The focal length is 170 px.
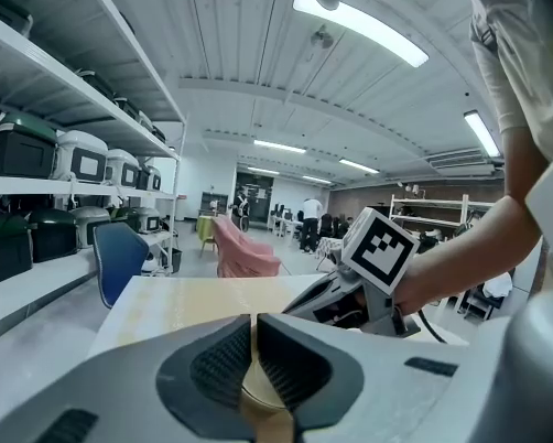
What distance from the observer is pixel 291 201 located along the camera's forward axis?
573.6 cm

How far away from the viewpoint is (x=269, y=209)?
5569mm

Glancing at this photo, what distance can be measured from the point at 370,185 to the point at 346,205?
102.6 cm

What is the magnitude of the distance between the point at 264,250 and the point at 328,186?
4.64 metres

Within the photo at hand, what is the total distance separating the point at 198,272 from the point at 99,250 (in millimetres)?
1744

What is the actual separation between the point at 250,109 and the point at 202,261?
3006 millimetres

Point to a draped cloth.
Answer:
(247, 250)

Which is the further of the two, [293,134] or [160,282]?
[293,134]

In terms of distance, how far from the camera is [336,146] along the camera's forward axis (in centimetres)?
410.8

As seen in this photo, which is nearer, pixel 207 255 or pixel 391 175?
pixel 207 255

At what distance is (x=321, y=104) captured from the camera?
8.027 ft

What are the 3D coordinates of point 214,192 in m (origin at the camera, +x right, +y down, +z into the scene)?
(-1.918, -0.936, 4.915)

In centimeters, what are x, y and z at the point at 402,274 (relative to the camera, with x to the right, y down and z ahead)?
(13.2, 5.2, 15.0)

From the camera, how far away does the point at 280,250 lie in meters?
4.22

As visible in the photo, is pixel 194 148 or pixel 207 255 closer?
pixel 207 255

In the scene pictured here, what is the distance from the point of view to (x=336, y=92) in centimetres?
216.9

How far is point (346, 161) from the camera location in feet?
13.53

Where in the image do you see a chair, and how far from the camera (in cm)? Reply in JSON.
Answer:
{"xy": [123, 262], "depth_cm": 69.4}

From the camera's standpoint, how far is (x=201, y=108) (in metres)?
2.86
